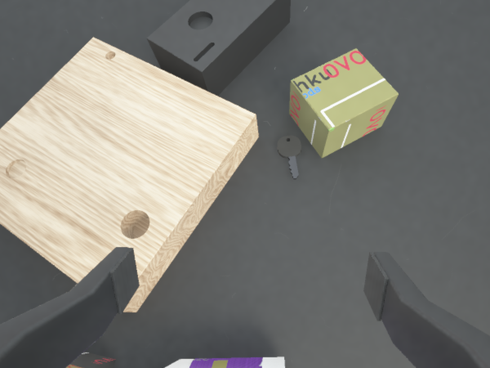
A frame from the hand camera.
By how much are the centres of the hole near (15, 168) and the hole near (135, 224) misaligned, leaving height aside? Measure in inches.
5.1
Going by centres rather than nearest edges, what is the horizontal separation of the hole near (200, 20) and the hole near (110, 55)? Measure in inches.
3.9
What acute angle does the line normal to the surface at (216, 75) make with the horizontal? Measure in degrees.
0
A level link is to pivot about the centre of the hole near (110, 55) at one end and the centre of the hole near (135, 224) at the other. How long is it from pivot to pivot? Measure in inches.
7.4
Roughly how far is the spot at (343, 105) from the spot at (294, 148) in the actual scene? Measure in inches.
2.4
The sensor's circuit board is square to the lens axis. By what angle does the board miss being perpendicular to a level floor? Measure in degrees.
65
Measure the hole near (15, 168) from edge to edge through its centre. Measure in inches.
0.7
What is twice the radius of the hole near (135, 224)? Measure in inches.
0.9
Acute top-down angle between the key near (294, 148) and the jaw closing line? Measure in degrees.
82
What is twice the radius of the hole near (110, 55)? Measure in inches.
0.4
